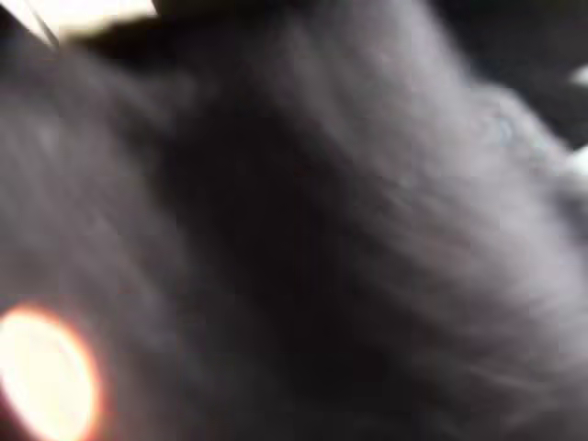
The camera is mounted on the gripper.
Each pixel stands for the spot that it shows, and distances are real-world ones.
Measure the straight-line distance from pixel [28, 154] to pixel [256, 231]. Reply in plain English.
About 5.4 cm, straight-line.
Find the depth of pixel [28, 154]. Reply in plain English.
6.4 cm.
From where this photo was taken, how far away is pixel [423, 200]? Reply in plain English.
Depth: 6.4 cm.
